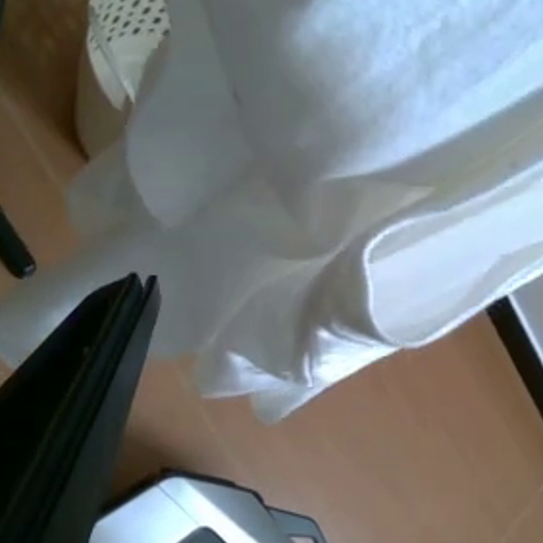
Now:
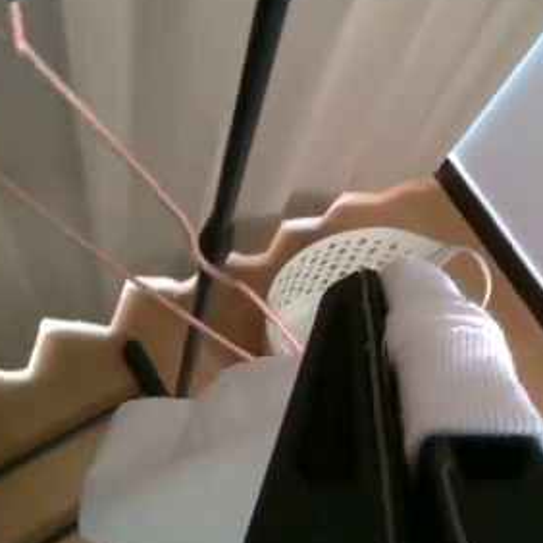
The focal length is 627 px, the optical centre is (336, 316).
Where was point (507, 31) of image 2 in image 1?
out of view
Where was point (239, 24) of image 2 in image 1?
out of view
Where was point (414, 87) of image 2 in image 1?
out of view
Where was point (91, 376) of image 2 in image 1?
out of view
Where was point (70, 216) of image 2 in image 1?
out of view
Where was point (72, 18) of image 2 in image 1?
out of view
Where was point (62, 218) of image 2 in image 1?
out of view
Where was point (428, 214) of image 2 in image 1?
out of view
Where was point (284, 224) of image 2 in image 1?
out of view
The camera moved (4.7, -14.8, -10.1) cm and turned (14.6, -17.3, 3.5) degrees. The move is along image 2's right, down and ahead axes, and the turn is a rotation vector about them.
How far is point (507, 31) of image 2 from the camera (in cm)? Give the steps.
In image 1: out of view, so can't triangulate
Depth by eye ≈ 120.7 cm
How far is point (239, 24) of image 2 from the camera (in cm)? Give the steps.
In image 1: out of view, so can't triangulate
Depth by eye ≈ 82.4 cm
